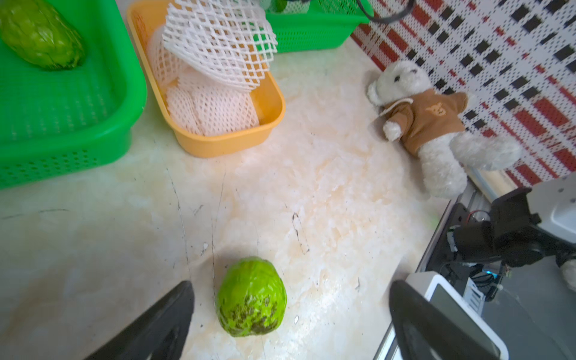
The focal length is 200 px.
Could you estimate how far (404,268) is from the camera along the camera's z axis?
340 mm

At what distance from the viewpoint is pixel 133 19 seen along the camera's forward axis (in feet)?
0.904

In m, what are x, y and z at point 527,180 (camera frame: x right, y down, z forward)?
(0.612, 0.006, 0.523)

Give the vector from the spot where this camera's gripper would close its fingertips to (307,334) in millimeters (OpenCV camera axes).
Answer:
(20, 131, 156)

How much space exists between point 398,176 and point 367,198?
0.351ft

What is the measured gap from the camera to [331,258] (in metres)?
0.302

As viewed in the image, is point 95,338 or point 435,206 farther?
point 435,206

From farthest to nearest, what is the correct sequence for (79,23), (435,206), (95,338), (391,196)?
1. (435,206)
2. (391,196)
3. (79,23)
4. (95,338)

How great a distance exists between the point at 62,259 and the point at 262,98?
303 mm

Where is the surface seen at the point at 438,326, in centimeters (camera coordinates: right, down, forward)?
(4.9, 4.6, 6.7)

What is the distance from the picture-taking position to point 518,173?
1.732 ft

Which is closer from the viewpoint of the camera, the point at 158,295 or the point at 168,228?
the point at 158,295

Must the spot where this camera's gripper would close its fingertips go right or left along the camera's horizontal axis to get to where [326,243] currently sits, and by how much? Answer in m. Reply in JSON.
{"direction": "right", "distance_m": 0.054}

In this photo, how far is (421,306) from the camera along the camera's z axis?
7.6 cm

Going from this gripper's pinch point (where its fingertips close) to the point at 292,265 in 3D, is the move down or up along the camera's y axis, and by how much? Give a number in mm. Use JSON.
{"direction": "down", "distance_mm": 62}

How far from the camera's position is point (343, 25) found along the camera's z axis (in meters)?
0.450

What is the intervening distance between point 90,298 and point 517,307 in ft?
2.226

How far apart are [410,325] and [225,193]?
0.251 m

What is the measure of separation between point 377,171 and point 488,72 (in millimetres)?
375

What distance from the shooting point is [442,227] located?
41.3 cm

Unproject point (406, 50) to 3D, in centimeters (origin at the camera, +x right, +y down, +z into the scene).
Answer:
(32.5, -33.5, 56.9)

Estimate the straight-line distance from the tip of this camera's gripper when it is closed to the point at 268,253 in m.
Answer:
0.187

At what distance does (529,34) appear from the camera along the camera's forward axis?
41.4 centimetres

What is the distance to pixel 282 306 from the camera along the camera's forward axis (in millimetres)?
201

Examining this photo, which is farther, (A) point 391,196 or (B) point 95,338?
(A) point 391,196

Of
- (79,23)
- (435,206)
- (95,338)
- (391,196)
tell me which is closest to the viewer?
(95,338)

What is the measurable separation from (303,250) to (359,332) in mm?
123
